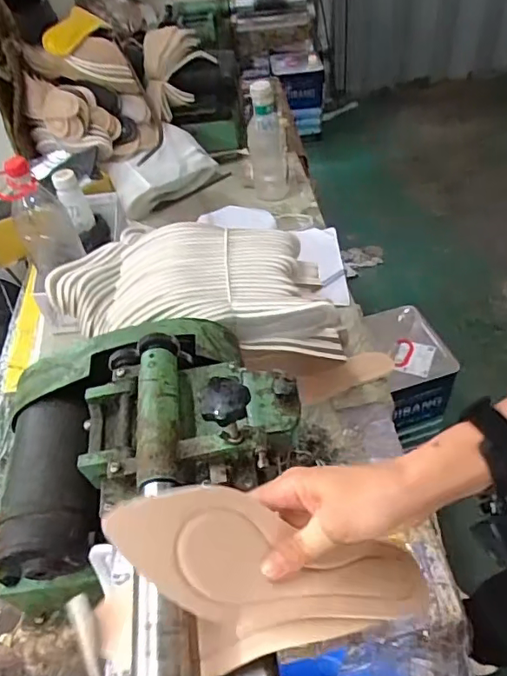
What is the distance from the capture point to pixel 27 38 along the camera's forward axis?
115.2 centimetres

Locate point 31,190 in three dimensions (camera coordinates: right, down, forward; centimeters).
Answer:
(-32.1, -21.3, 76.4)

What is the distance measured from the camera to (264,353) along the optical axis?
2.196 ft

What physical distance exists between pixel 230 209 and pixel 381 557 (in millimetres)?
795

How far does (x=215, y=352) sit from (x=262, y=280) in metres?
0.157

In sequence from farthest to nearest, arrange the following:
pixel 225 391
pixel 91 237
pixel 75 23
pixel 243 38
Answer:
pixel 243 38
pixel 75 23
pixel 91 237
pixel 225 391

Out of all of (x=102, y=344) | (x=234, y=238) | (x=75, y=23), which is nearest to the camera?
(x=102, y=344)

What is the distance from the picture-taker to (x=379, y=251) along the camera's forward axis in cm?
196.7

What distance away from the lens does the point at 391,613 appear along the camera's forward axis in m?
0.362

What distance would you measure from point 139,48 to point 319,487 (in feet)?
4.161

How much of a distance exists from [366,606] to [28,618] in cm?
44.2

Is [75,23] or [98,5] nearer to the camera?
[75,23]

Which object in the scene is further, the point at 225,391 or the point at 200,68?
the point at 200,68

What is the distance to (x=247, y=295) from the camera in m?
0.656

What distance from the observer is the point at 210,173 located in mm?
1178

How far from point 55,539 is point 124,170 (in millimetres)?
831

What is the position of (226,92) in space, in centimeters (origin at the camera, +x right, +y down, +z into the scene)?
(-6.4, -57.1, 123.2)

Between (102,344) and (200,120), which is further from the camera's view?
(200,120)

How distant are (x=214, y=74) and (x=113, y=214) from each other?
16.87 inches

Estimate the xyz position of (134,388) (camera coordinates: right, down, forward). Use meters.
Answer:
(-0.113, 0.048, 0.500)

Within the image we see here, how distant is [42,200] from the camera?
0.788 meters

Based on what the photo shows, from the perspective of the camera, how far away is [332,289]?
2.952 feet

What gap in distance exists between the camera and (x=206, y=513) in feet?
1.093
